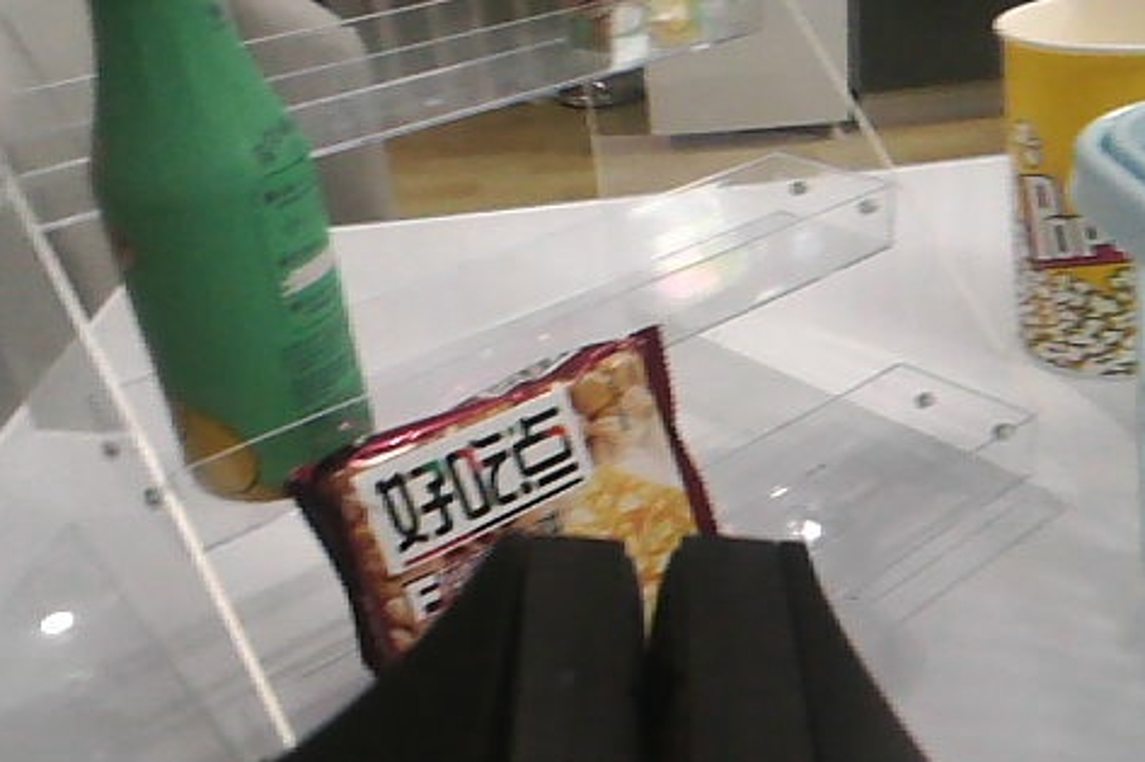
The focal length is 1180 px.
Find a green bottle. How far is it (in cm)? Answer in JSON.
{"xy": [206, 189], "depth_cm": 35.2}
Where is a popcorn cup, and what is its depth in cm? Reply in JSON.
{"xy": [1083, 54], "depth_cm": 54.2}
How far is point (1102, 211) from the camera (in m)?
0.371
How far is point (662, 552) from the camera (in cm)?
43.1
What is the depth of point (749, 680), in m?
0.089
